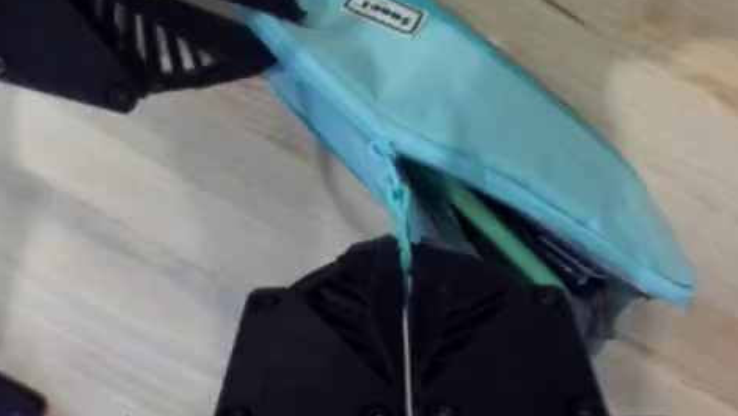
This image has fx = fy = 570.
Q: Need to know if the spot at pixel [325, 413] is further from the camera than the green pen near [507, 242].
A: No
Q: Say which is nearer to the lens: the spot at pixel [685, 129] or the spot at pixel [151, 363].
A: The spot at pixel [685, 129] is closer.
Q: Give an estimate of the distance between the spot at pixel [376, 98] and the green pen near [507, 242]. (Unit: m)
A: 0.100 m
